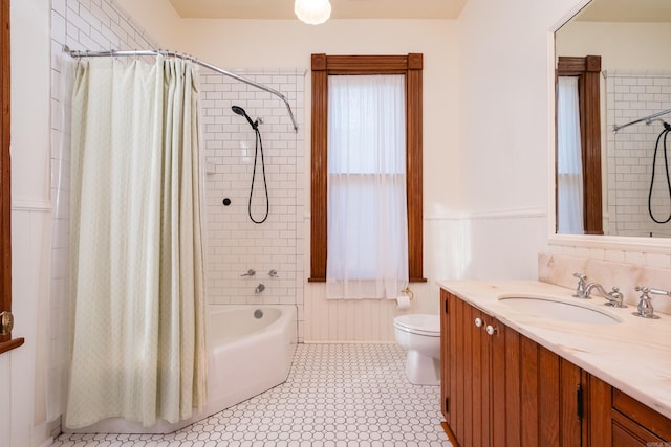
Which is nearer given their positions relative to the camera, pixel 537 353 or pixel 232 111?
pixel 537 353

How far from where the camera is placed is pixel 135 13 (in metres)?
2.12

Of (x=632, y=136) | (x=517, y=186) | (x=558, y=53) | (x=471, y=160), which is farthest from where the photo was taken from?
(x=471, y=160)

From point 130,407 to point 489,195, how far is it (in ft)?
8.26

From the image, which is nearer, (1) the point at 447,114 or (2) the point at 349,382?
(2) the point at 349,382

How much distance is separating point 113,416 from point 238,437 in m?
0.64

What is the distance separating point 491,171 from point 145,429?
103 inches

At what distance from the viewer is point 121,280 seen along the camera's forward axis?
4.97 ft

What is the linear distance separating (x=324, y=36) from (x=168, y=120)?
71.9 inches

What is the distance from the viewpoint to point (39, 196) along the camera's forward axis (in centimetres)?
142

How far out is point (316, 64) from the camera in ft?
8.67

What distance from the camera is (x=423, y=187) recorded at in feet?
8.84

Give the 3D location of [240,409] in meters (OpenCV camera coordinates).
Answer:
(-0.55, 1.09, 1.73)

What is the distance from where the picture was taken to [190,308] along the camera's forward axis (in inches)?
59.4

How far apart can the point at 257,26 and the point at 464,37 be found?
1.83m

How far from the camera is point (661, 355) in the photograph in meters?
0.64

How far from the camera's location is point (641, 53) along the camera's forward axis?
3.66 ft

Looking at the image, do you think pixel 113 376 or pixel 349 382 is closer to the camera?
pixel 113 376

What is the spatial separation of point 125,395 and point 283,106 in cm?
233

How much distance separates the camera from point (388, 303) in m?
2.68

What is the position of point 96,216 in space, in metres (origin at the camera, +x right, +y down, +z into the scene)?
(-1.22, -0.04, 1.51)

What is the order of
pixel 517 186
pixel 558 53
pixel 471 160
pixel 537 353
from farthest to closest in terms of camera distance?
pixel 471 160
pixel 517 186
pixel 558 53
pixel 537 353

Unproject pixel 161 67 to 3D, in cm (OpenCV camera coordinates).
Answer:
(-90, -81, 153)
